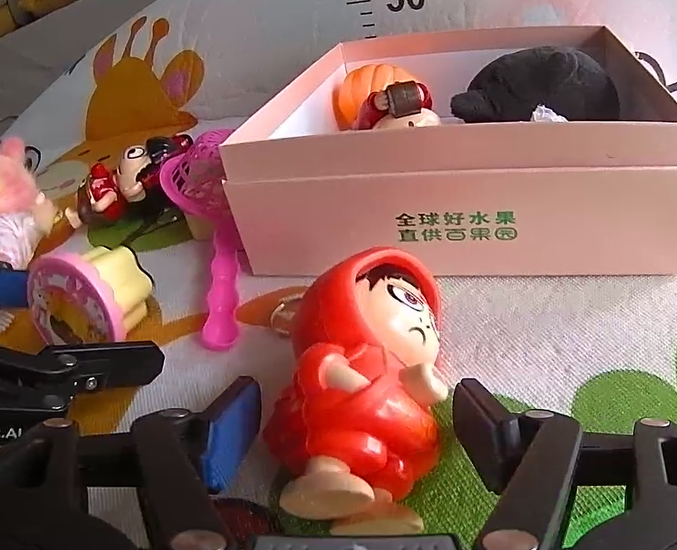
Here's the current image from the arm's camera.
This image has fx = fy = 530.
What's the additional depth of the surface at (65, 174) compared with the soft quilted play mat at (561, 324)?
294 millimeters
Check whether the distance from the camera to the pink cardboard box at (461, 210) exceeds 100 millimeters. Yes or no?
Yes
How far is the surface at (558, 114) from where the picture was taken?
238 millimeters
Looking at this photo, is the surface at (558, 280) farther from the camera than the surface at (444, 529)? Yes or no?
Yes
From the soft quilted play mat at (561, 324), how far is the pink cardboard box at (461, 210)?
59 millimeters
